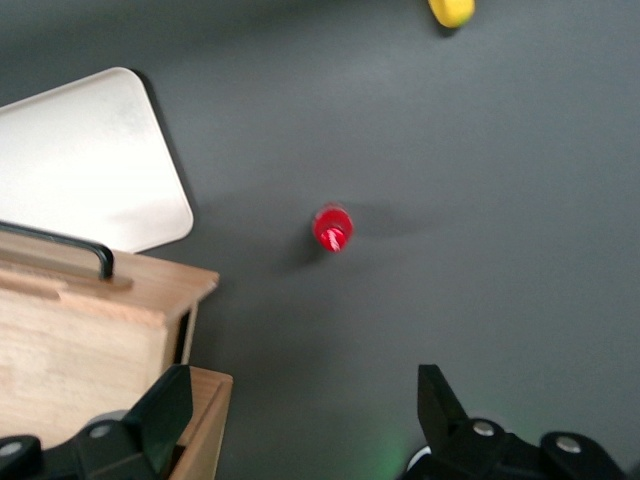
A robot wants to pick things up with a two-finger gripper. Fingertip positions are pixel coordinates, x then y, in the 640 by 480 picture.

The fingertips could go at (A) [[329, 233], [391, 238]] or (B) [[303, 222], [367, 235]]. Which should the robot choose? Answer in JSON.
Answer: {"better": "B", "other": "finger_hits_object"}

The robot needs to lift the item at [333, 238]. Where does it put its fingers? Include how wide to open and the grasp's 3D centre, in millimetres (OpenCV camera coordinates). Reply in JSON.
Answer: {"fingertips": [[308, 233], [357, 228]], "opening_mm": 59, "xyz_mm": [10, -12, 464]}

